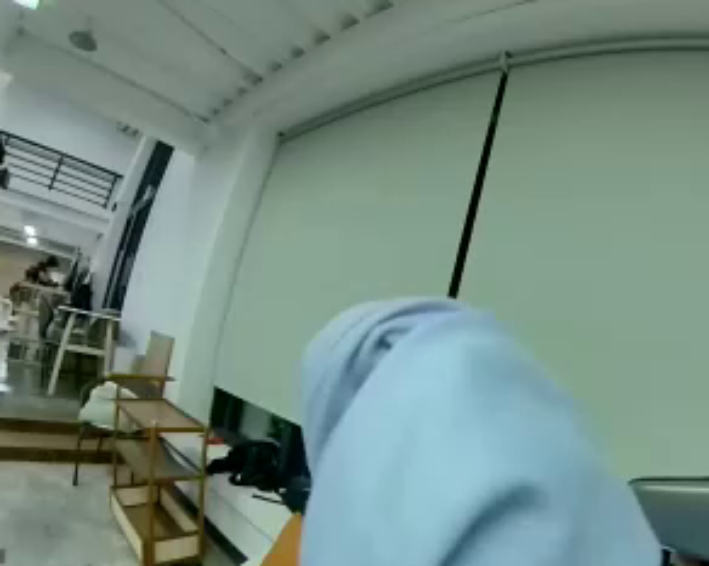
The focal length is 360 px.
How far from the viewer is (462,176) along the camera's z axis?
152.1 centimetres

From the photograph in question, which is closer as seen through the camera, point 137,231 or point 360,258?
point 360,258

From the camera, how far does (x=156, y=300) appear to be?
3.251 meters

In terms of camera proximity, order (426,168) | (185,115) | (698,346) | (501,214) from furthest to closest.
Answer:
(185,115) → (426,168) → (501,214) → (698,346)

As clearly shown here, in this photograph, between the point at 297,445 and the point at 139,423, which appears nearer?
the point at 139,423

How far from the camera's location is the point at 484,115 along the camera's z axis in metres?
1.567

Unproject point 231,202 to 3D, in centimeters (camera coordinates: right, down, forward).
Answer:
(-84.6, -56.6, 268.0)

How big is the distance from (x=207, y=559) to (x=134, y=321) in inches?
108.67

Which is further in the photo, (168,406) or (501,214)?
(168,406)

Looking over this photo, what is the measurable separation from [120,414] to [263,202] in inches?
64.41

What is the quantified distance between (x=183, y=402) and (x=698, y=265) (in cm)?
282.1

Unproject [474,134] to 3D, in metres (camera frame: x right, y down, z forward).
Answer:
(0.484, -0.661, 1.563)

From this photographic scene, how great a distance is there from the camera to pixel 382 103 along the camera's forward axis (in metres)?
2.146

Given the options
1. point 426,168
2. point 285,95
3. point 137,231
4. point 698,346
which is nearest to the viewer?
point 698,346

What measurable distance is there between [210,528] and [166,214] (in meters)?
3.042

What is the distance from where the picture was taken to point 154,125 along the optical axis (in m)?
3.328

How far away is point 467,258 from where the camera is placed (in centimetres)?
135.8

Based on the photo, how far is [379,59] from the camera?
193.8 cm

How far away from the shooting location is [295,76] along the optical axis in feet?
7.926

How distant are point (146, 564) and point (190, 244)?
7.298 feet

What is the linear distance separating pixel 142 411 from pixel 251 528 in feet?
2.497

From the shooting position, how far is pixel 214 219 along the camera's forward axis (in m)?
2.705

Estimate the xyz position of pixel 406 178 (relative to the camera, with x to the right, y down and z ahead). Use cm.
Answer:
(22.8, -49.0, 175.5)
